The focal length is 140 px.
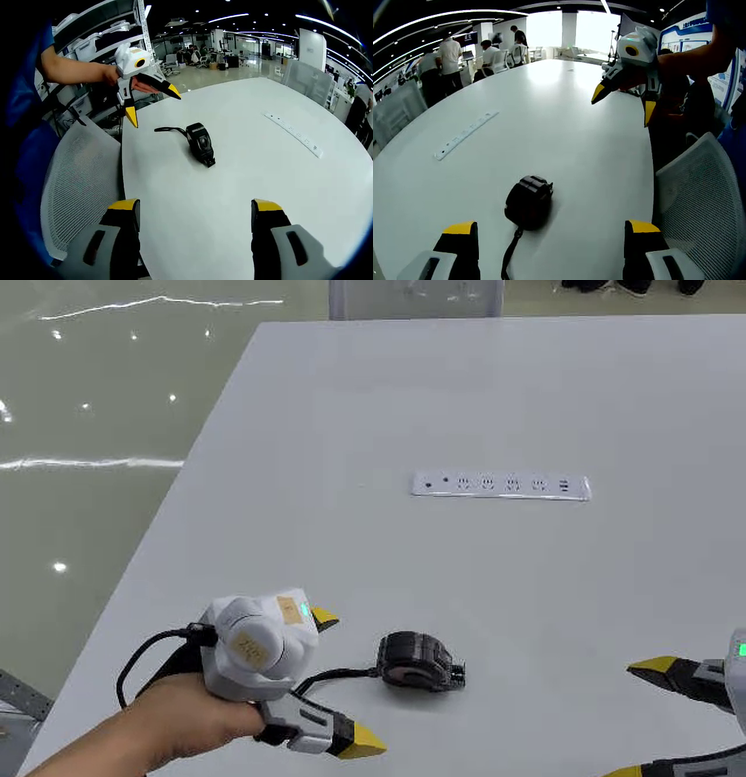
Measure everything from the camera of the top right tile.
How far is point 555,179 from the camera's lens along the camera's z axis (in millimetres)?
297

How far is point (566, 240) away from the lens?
0.650ft

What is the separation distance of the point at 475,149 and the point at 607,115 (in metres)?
0.472

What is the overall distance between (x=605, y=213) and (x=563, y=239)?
9.5 centimetres

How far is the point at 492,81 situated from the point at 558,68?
1.942 ft

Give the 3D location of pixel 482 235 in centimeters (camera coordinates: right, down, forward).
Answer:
(-13.9, 16.9, 18.7)

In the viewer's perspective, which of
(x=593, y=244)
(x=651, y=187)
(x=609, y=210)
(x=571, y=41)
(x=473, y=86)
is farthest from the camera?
(x=571, y=41)

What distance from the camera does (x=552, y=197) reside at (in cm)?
26.3

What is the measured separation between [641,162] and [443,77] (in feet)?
10.652

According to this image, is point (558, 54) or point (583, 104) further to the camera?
point (558, 54)

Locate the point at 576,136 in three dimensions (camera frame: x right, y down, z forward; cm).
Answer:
(4.9, -1.2, 41.4)

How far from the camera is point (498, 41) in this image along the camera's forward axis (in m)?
2.615

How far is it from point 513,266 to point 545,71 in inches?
47.02

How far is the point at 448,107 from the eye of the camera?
587 mm

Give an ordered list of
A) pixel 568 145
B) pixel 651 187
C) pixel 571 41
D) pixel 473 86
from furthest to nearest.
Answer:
1. pixel 571 41
2. pixel 473 86
3. pixel 568 145
4. pixel 651 187

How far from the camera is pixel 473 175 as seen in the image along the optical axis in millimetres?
288

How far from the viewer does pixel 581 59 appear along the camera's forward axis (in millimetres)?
2698

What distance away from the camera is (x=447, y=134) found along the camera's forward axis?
1.330 feet

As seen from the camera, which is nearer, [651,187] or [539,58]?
[651,187]

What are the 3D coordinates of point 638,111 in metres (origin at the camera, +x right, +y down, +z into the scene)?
(0.374, -0.145, 0.598)

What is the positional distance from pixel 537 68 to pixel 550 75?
0.274 m

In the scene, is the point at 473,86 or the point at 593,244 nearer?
the point at 593,244

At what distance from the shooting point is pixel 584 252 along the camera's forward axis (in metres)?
0.180
